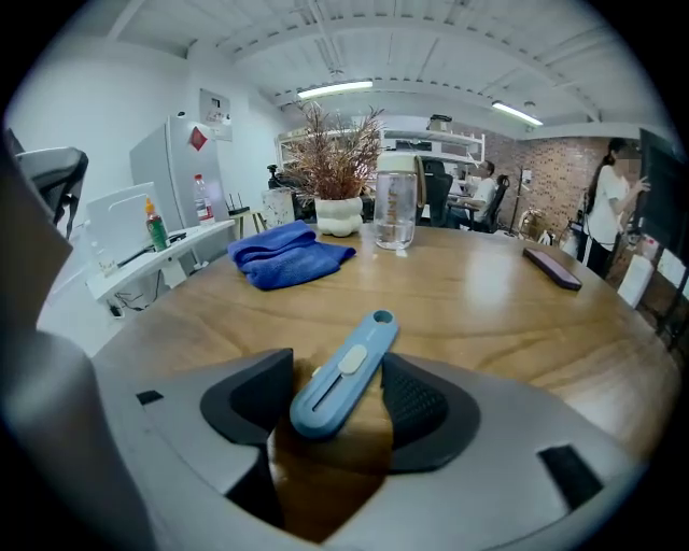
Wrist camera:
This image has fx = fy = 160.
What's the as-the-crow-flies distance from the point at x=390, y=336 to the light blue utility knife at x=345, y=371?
About 4.7 cm
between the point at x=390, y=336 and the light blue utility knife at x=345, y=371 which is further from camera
The point at x=390, y=336
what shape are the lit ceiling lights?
long thin strips
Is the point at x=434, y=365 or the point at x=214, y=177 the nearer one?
The point at x=434, y=365
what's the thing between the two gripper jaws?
a light blue utility knife
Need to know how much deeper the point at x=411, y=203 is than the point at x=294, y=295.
About 5.7 cm
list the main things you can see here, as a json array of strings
["utility knife", "blue cloth", "potted plant", "clear bottle", "phone", "wooden table", "green bottle", "fridge", "office chair", "people", "ceiling lights", "gripper"]
